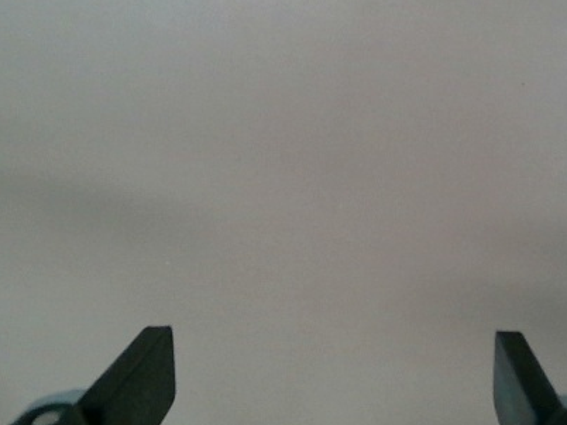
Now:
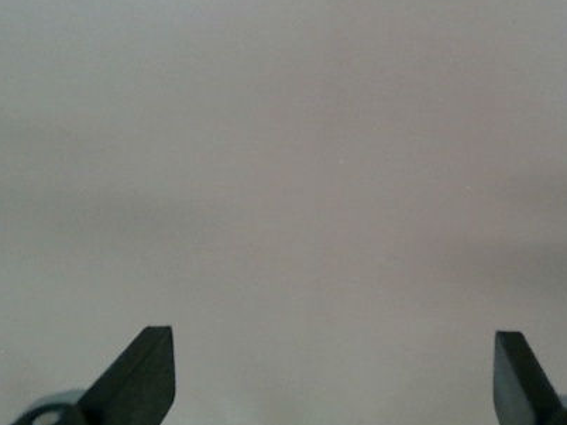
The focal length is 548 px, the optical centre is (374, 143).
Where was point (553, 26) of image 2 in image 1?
[561, 92]
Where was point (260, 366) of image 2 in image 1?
[237, 405]
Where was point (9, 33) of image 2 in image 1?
[22, 47]
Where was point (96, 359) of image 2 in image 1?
[69, 383]
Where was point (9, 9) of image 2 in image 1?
[26, 24]
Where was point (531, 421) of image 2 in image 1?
on the gripper
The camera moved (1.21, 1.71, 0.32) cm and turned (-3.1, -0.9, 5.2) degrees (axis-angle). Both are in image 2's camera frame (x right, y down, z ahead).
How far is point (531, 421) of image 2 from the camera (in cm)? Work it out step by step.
In image 1: it moves with the camera, so can't triangulate
Estimated depth: about 11.4 cm
